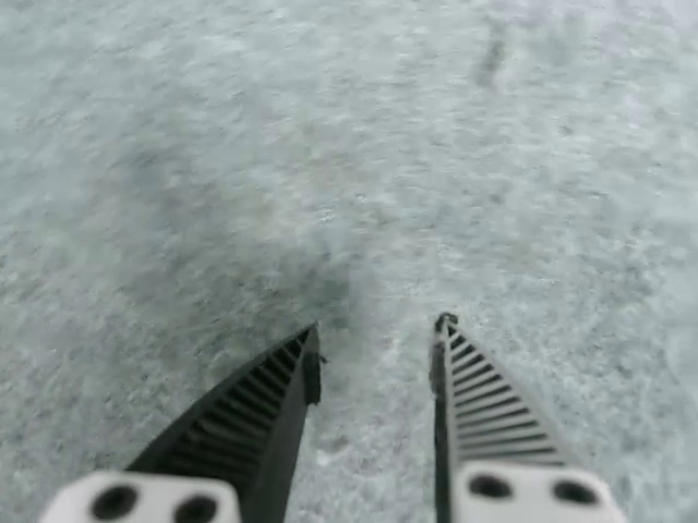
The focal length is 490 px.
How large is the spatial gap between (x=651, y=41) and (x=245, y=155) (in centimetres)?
20.0

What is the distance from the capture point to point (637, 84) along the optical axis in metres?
0.225

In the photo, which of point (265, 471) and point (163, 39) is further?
point (163, 39)

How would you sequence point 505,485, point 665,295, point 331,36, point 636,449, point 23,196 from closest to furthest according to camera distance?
point 505,485 → point 636,449 → point 665,295 → point 23,196 → point 331,36

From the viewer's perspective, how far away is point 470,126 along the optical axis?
0.716ft

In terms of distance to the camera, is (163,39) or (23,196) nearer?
(23,196)

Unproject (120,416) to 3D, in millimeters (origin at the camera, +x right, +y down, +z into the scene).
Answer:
(-80, 54, 173)

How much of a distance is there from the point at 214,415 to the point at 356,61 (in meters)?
0.194

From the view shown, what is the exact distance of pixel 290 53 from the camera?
243 millimetres

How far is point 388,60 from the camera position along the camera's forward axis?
23.8 cm

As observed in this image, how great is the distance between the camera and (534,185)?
0.204 meters

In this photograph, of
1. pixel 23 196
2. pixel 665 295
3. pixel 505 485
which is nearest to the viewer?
pixel 505 485

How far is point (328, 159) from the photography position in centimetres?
21.5

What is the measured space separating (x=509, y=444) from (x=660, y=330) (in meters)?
0.126

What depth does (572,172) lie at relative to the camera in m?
0.206

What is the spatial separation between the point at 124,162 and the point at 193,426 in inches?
6.45

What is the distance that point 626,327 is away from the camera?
0.177 meters

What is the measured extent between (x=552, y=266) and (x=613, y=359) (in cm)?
3.9

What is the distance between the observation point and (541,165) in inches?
8.19

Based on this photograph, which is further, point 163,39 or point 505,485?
point 163,39

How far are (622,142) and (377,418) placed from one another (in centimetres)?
15.6

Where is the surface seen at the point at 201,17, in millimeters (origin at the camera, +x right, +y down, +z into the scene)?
(-77, -127, 257)

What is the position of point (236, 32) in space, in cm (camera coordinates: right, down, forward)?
(-5.7, -11.7, 25.1)
